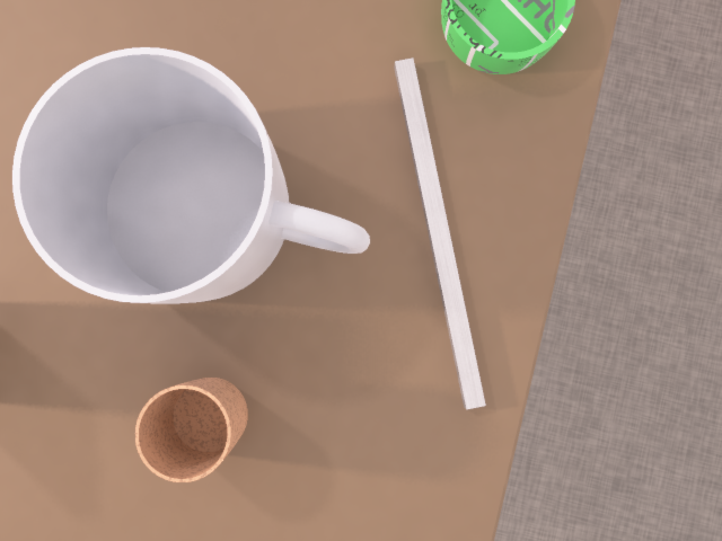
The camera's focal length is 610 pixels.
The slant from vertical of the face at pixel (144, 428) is 1°.
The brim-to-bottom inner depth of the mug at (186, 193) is 7.3 cm.
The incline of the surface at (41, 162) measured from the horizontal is 90°.
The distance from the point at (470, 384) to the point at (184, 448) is 13.6 cm.
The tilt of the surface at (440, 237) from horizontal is 0°.
